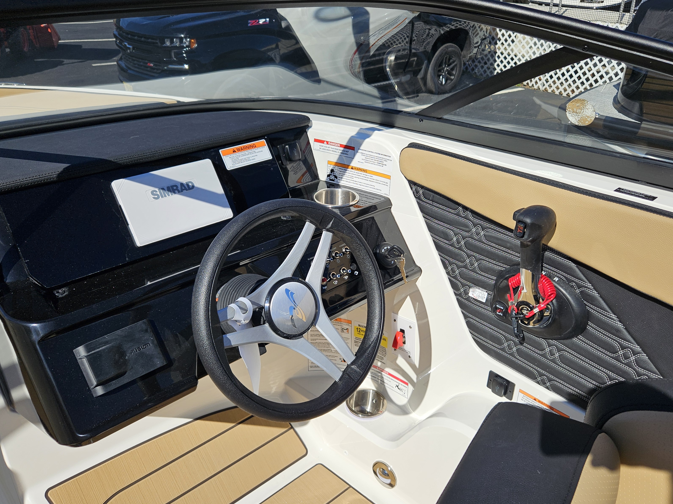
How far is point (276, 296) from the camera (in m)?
0.871
